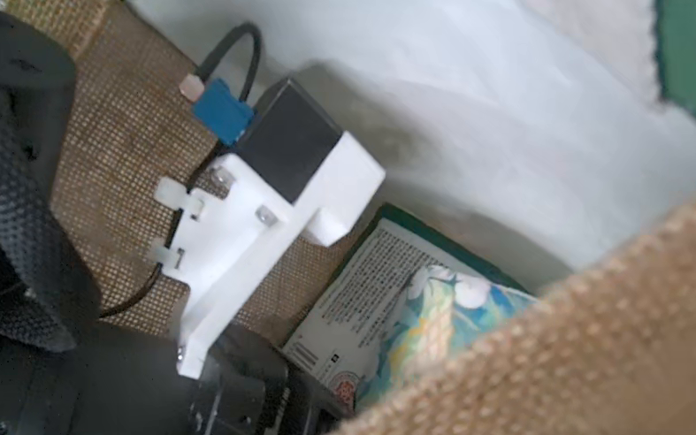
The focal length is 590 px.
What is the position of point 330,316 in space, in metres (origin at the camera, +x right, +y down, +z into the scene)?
(-0.009, 0.045, 0.281)

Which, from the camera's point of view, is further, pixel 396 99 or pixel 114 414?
pixel 396 99

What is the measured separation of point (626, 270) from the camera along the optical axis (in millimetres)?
70

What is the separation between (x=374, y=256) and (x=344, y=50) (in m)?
0.107

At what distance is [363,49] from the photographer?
0.633 feet

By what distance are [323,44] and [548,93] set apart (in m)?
0.080

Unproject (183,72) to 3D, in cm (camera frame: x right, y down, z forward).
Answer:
(-6.2, -4.9, 23.0)

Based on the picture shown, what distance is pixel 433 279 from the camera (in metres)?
0.262

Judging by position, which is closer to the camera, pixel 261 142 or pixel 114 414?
pixel 114 414

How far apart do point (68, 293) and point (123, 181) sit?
89 mm

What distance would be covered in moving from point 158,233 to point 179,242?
2.1cm

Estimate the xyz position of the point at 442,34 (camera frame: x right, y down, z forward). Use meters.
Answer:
(0.024, -0.043, 0.165)

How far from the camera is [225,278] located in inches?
7.95

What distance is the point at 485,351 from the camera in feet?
0.239

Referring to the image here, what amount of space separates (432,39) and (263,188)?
0.067 meters

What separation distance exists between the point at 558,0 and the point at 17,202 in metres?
0.118

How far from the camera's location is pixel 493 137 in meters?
0.192

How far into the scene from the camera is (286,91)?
0.195 metres

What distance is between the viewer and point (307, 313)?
0.287 metres

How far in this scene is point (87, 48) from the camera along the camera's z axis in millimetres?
215

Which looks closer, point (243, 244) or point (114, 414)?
point (114, 414)
